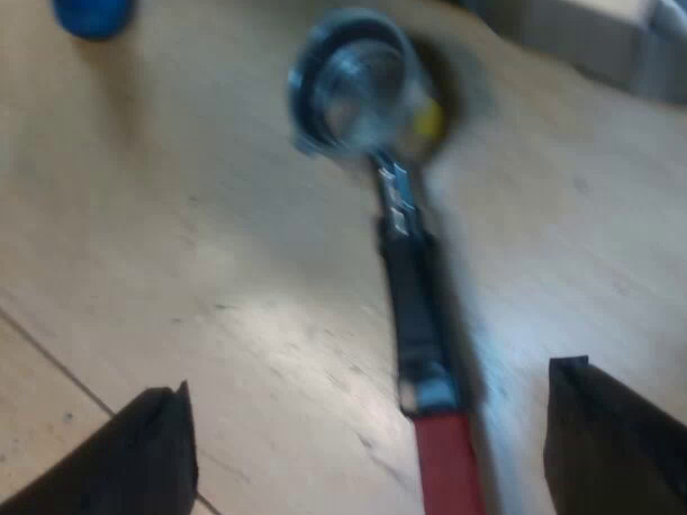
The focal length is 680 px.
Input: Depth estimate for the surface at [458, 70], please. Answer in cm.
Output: 30.5 cm.
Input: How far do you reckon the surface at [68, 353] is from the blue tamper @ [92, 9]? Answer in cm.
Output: 18.5 cm.
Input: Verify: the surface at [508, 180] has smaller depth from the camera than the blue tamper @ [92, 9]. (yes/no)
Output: Yes.
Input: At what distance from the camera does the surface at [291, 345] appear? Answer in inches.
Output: 12.7 in.
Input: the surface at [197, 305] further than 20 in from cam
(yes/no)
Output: No.
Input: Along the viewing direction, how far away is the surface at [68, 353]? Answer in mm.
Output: 376 mm.
